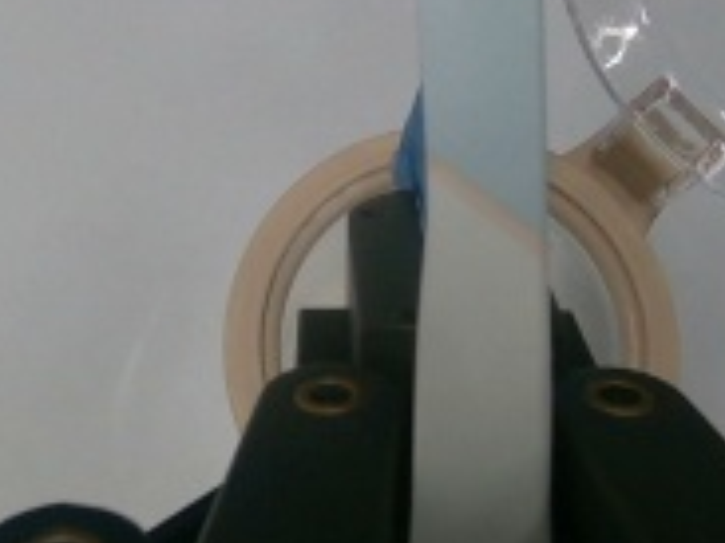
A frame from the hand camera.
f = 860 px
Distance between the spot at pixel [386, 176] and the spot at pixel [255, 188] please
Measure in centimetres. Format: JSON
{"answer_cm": 10.2}
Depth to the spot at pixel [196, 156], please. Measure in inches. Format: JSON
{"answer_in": 9.9}
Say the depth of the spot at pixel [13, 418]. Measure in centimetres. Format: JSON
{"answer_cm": 23.4}
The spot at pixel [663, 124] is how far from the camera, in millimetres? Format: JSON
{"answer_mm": 139}
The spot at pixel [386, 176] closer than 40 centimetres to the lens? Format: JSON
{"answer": true}
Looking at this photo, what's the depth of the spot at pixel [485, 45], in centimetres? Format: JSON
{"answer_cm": 8.3}
